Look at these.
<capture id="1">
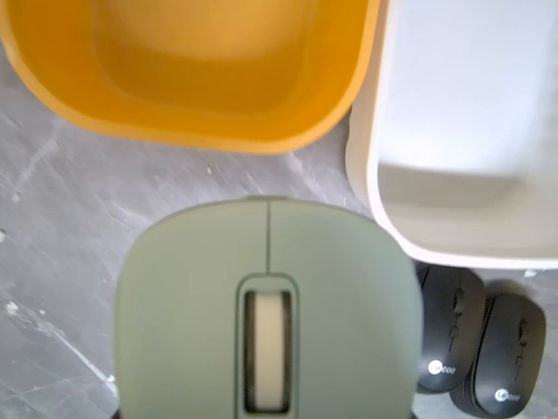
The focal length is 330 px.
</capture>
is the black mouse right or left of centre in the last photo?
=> right
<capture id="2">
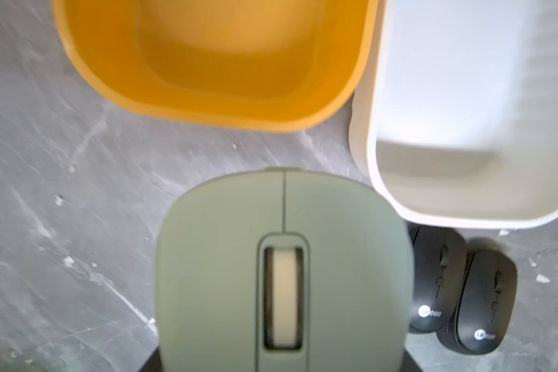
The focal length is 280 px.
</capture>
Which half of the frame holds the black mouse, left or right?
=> right
